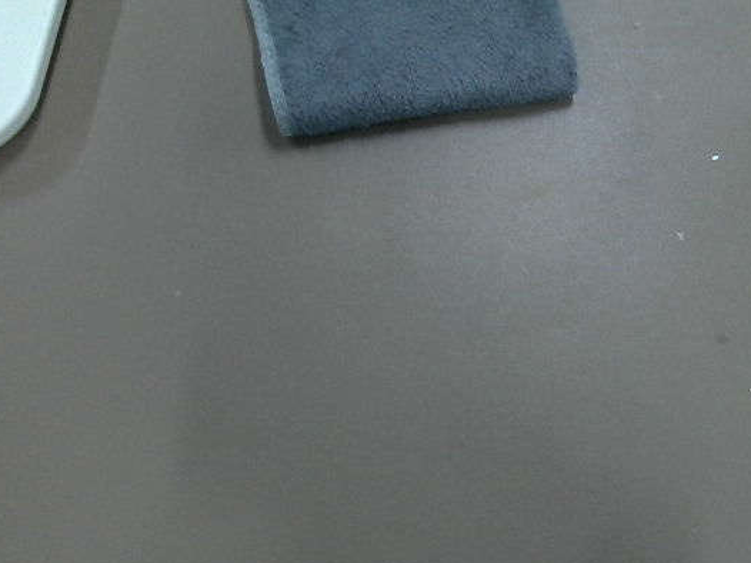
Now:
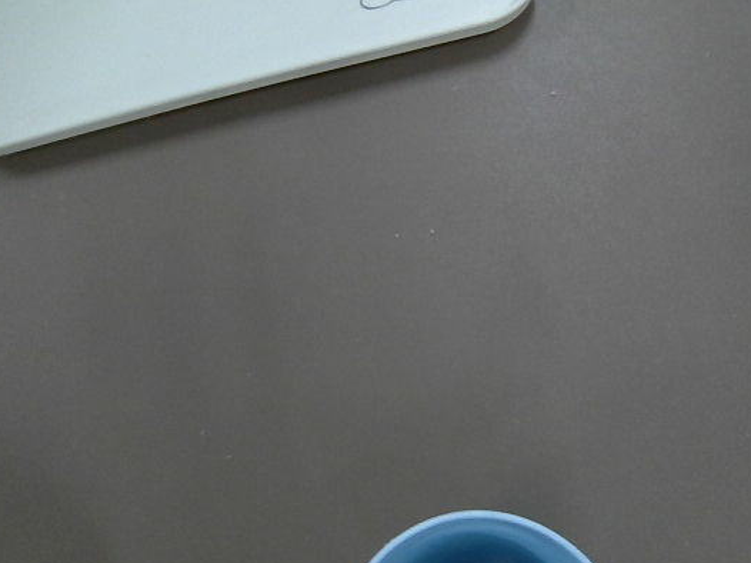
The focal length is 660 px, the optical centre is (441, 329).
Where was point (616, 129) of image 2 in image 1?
[17, 353]
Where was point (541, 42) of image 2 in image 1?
[3, 205]
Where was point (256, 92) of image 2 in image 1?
out of view
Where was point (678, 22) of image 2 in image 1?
[169, 242]
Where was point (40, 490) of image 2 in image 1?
out of view
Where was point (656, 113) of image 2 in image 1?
[73, 351]
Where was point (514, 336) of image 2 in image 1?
out of view
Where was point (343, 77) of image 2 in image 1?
out of view
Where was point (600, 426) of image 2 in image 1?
out of view
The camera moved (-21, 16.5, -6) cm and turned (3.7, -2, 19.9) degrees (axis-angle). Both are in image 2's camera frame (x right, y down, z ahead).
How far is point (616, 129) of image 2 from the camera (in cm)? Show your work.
Same point in image 1: (17, 353)
Lens distortion: small
Without the rotation = (17, 353) rotated by (-3.7, 2, -19.9) degrees = (84, 532)
Disparity in x = 84 - 616 = -532 px
Pixels from centre = 84 - 441 = -357 px
Depth = (focal length * move right - pixels from centre * move ahead) / disparity = (660 * (-21) - (-357) * (-6)) / (-532) = (-13860 - 2142) / (-532) = -16002 / (-532) = 30.1 cm
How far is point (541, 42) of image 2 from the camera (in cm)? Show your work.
Same point in image 1: (3, 205)
Lens distortion: small
Without the rotation = (3, 205) rotated by (-3.7, 2, -19.9) degrees = (28, 398)
Disparity in x = 28 - 541 = -513 px
Pixels from centre = 28 - 441 = -413 px
Depth = (focal length * move right - pixels from centre * move ahead) / disparity = (660 * (-21) - (-413) * (-6)) / (-513) = (-13860 - 2478) / (-513) = -16338 / (-513) = 31.8 cm
